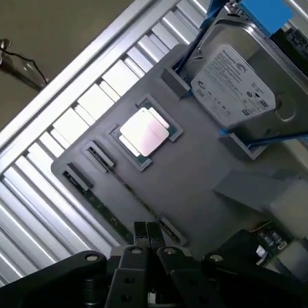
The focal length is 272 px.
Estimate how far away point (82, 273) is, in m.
0.096
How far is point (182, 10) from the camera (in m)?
0.310
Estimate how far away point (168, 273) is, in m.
0.091
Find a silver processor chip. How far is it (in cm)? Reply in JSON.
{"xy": [144, 131], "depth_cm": 28.7}
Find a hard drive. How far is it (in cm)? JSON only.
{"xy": [241, 90], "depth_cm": 20.7}
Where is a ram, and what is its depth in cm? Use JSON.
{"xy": [115, 198], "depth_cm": 30.1}
